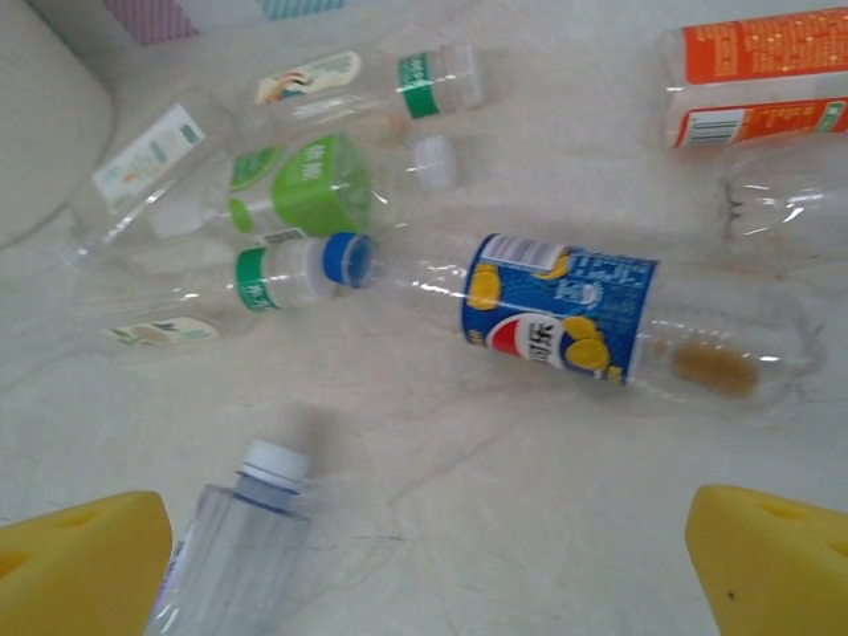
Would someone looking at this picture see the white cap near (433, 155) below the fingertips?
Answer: No.
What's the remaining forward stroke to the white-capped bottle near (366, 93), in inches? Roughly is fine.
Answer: Roughly 12 inches.
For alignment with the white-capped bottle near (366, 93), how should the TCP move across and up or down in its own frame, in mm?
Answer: The sideways and vertical offset from the gripper's axis to the white-capped bottle near (366, 93) is 36 millimetres to the left and 56 millimetres up.
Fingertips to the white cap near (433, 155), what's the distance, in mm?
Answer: About 246 millimetres from the white cap near (433, 155).
